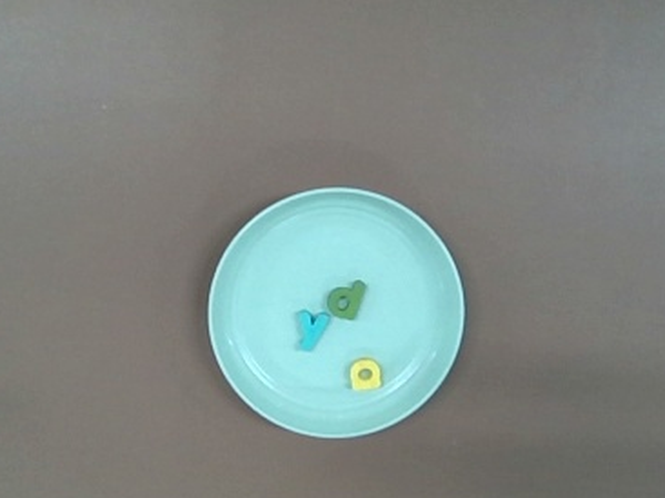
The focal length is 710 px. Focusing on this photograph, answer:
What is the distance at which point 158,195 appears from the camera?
1.808 feet

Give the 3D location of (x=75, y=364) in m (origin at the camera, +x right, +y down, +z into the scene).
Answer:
(-0.213, 0.095, 0.562)

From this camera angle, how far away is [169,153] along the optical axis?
21.57 inches

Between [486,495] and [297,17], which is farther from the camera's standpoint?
[486,495]

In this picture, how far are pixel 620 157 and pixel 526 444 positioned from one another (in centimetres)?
24.3

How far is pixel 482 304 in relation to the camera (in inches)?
22.68

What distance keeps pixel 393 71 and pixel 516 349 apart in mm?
243

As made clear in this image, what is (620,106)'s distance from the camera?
1.856ft

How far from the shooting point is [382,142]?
21.94 inches

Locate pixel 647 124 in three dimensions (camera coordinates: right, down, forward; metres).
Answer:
(0.241, -0.095, 0.568)

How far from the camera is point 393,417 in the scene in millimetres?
559

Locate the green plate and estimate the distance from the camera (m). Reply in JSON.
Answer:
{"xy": [251, 240], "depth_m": 0.544}

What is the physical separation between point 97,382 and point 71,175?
0.560 feet

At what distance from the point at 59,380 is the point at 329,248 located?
0.250 meters

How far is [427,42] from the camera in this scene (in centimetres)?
55.1

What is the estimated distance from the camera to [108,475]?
573 millimetres
